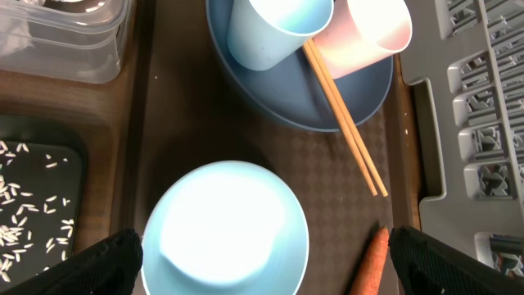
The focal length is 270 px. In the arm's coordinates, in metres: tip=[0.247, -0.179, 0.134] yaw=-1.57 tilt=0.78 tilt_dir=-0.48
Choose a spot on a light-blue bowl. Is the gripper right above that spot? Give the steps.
Light-blue bowl: pixel (226, 241)
Where the gripper would land: (192, 221)
Gap right in the picture ≈ 0.029 m
Gap up in the picture ≈ -0.017 m
Picture right, in the arm's axes = (cos(yaw), sin(yaw)) = (cos(-1.57), sin(-1.57)) = (0.001, -1.000)
Picture up, in the arm's axes = (-sin(yaw), cos(yaw)) = (1.000, 0.001)
Move = gap right × picture right + gap up × picture up = 0.029 × (0.001, -1.000) + (-0.017) × (1.000, 0.001) = (-0.017, -0.029) m
Target = tip + move = (0.247, -0.179) + (-0.017, -0.029) = (0.230, -0.208) m
Distance to move = √((-0.017)² + (-0.029)²) = 0.034 m
Lined up (within 0.02 m)? 0.034 ≥ 0.02, so no
